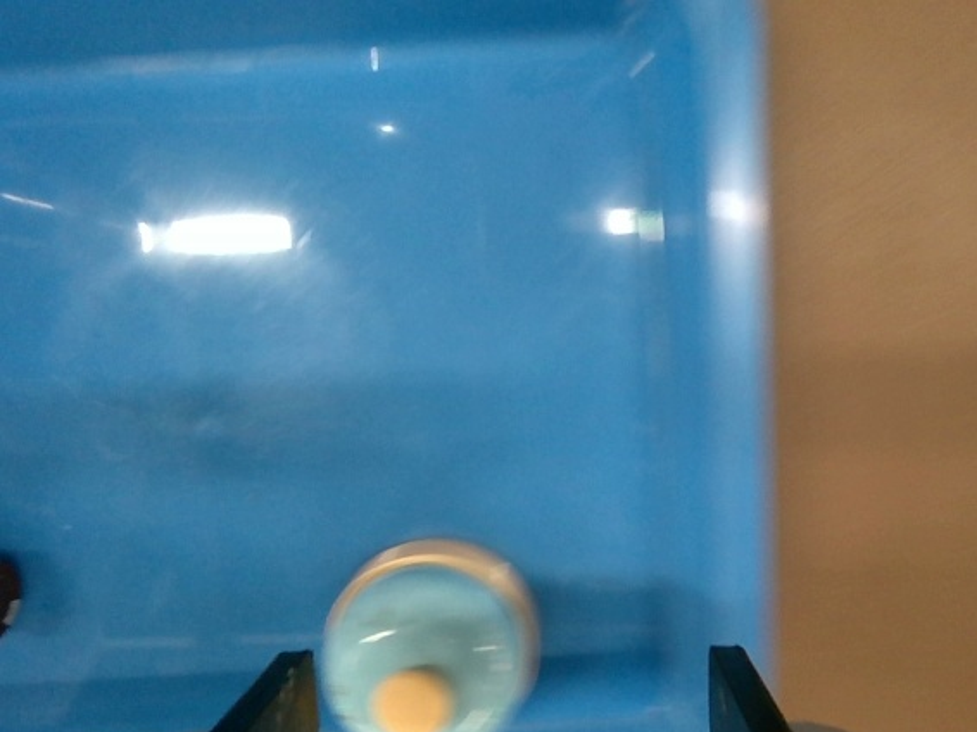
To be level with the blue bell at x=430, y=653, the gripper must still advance 1.9 cm.
